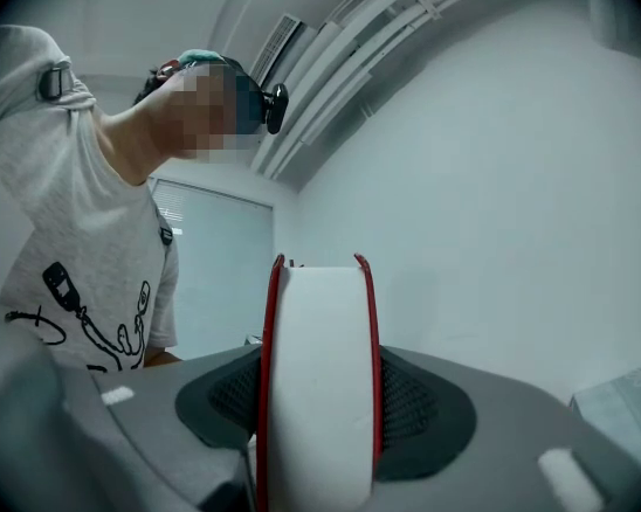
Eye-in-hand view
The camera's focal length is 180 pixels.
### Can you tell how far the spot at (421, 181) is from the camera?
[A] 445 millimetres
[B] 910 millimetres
B

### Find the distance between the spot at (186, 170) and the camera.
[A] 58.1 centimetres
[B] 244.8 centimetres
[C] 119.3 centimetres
C

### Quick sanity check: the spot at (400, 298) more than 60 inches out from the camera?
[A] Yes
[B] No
B

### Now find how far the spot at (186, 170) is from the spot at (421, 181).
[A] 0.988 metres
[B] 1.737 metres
B

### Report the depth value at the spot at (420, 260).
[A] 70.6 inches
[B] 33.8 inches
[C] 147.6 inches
B

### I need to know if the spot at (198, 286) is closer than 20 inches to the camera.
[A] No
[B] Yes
A

